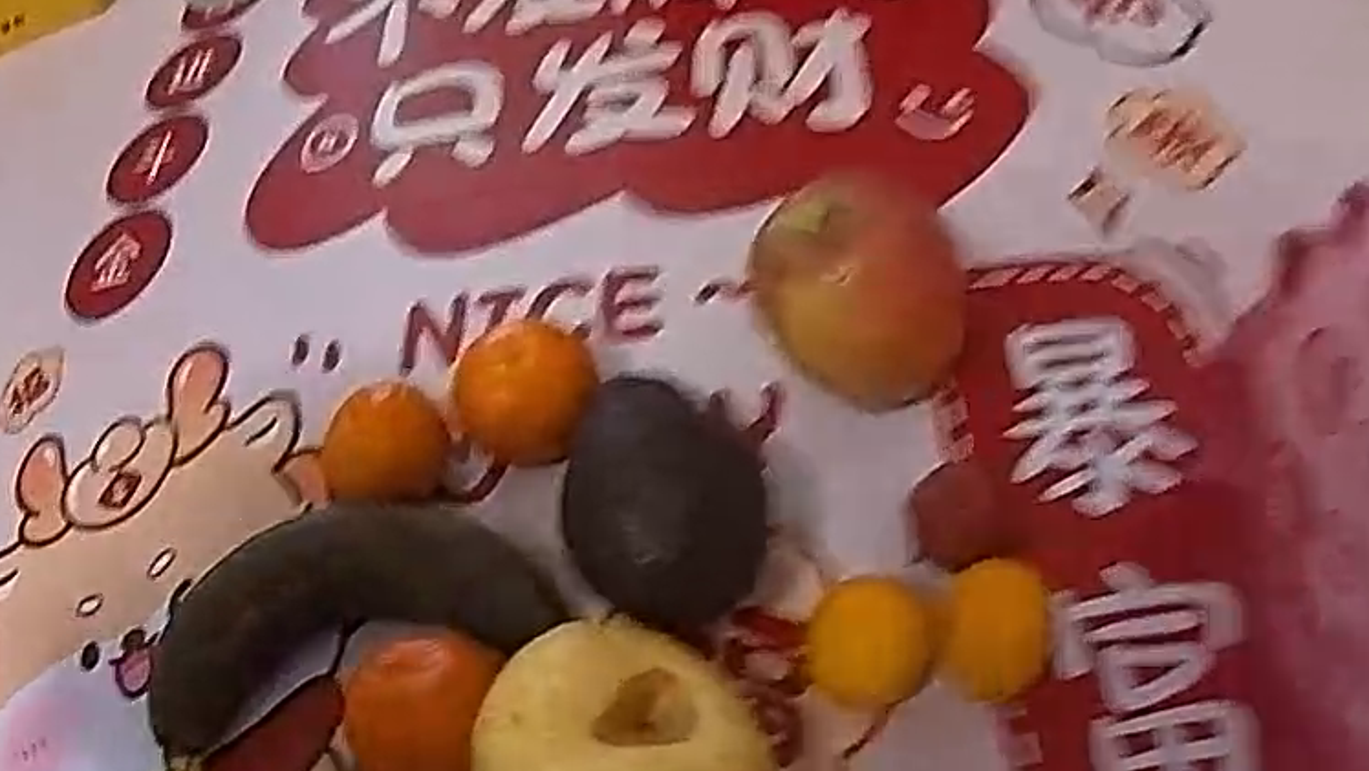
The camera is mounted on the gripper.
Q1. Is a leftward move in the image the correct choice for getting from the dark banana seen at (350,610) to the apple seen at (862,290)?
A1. no

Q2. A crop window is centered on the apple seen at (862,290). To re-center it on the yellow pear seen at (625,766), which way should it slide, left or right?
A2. left

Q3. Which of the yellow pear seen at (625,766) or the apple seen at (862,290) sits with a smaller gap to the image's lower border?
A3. the yellow pear

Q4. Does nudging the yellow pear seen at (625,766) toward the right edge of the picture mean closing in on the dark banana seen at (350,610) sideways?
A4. no

